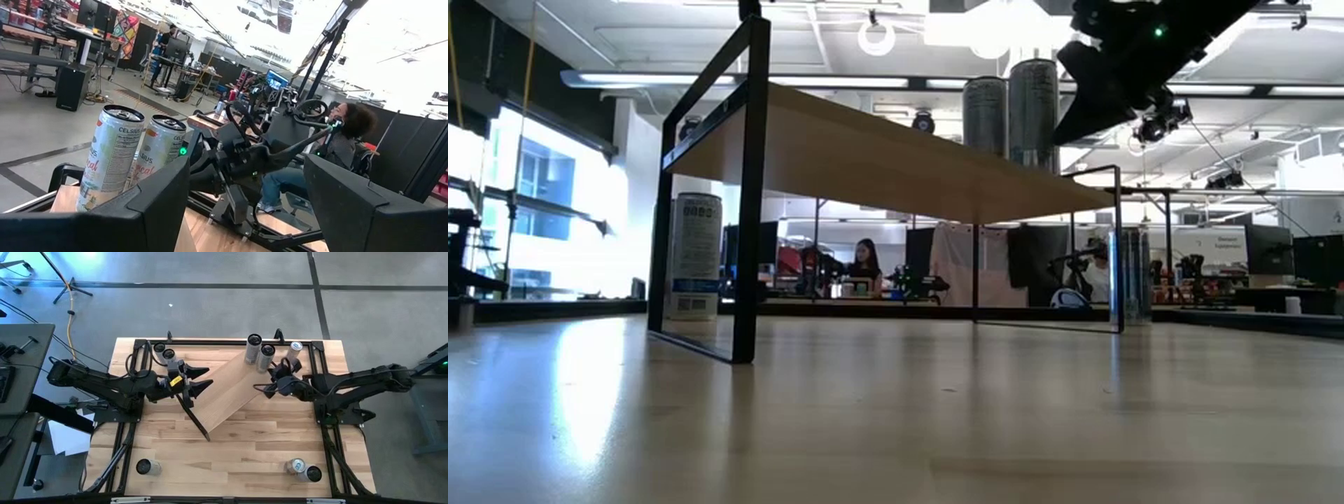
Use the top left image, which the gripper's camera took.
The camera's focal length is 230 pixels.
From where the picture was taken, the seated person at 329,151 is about 1.9 m away.
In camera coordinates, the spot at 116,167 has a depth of 0.3 m.
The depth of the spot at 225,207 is 0.7 m.
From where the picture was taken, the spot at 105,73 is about 5.3 m away.
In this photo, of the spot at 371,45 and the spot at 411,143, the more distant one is the spot at 371,45.
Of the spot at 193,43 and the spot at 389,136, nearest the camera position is the spot at 389,136.
